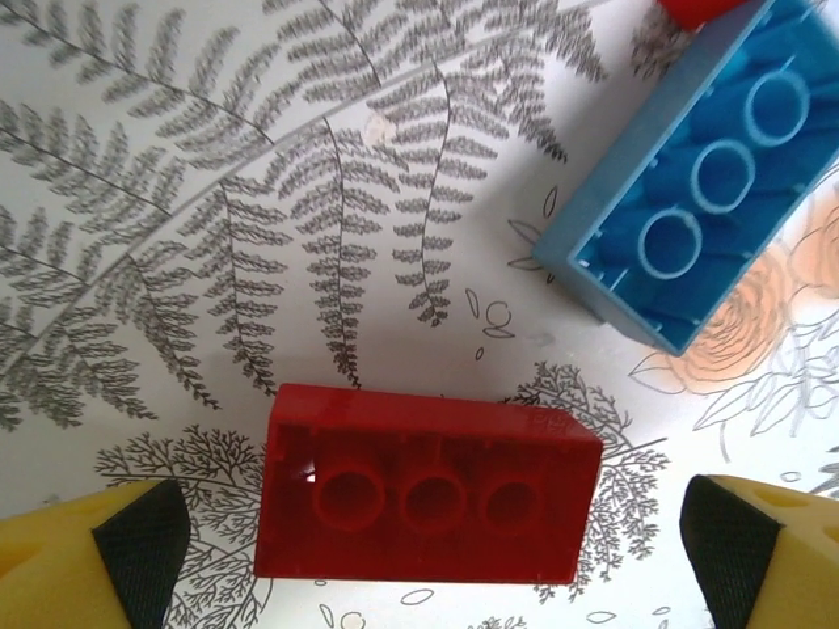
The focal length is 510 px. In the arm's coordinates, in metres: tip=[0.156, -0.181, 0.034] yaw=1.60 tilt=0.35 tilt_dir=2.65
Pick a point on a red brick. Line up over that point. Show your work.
Red brick: at (426, 505)
Spot straight below the gripper: (429, 490)
Gap right in the image ≈ -0.001 m
Gap up in the image ≈ -0.004 m
Image right, in the arm's axes = (cos(yaw), sin(yaw)) = (cos(1.60), sin(1.60)) = (-0.029, 1.000)
Image up, in the arm's axes = (-sin(yaw), cos(yaw)) = (-1.000, -0.029)
Move = gap right × image right + gap up × image up = -0.001 × (-0.029, 1.000) + (-0.004) × (-1.000, -0.029) = (0.004, -0.001) m
Target = tip + move = (0.156, -0.181) + (0.004, -0.001) = (0.160, -0.182) m
Distance to move = √(0.004² + (-0.001)²) = 0.004 m
Lined up already (within 0.02 m)? 0.004 < 0.02, so yes
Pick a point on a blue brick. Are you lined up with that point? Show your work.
Blue brick: at (695, 197)
Spot straight below the gripper: (429, 490)
Gap right in the image ≈ 0.051 m
Gap up in the image ≈ 0.055 m
Image right, in the arm's axes = (cos(yaw), sin(yaw)) = (cos(1.60), sin(1.60)) = (-0.029, 1.000)
Image up, in the arm's axes = (-sin(yaw), cos(yaw)) = (-1.000, -0.029)
Move = gap right × image right + gap up × image up = 0.051 × (-0.029, 1.000) + 0.055 × (-1.000, -0.029) = (-0.056, 0.049) m
Target = tip + move = (0.156, -0.181) + (-0.056, 0.049) = (0.100, -0.132) m
Distance to move = √((-0.056)² + 0.049²) = 0.074 m
Lined up (within 0.02 m)? 0.074 ≥ 0.02, so no
